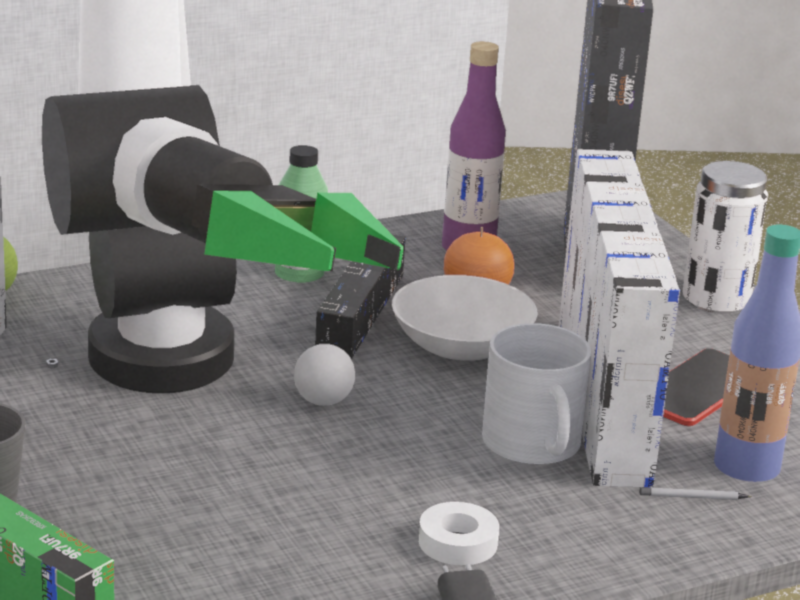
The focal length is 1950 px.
depth of the spot at pixel 210,326	187 centimeters
the mug at 536,398 depth (from camera)	171 centimeters
the bottle at 475,152 vs the pen at 692,493 farther	the bottle
foreground pick, the spot at pixel 792,573 vs the spot at pixel 562,220	the spot at pixel 792,573
camera proximity the spot at pixel 670,239 vs the plug at 465,585	the plug at 465,585
distance camera to the spot at pixel 220,354	183 centimeters
the spot at pixel 572,255 depth from viewpoint	190 centimeters
the spot at pixel 747,476 z distance from camera	173 centimeters
